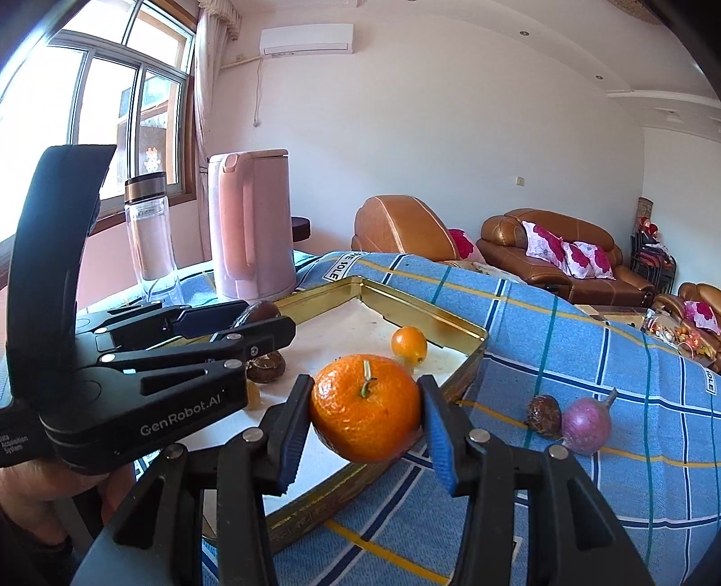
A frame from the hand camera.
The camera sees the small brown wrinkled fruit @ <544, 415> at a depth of 18.7 centimeters.
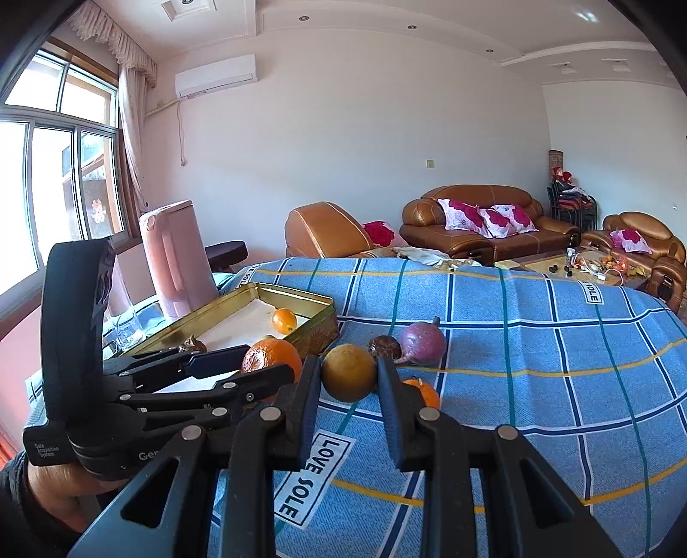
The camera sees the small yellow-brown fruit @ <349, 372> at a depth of 11.1 centimeters.
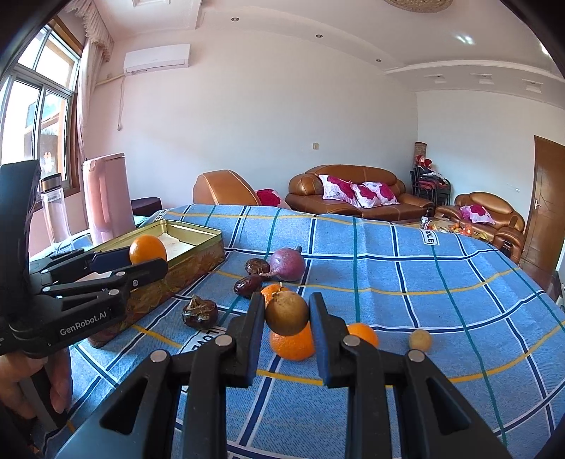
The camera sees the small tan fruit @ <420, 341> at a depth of 17.5 centimeters.
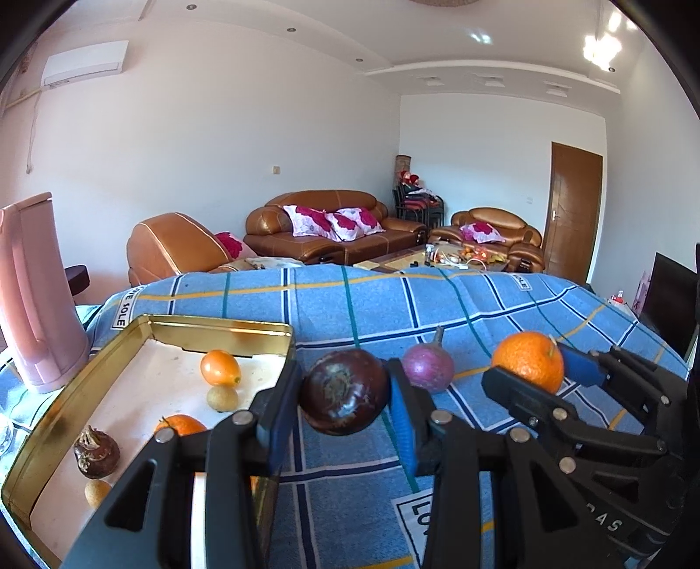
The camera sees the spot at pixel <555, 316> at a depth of 33.9 centimeters.
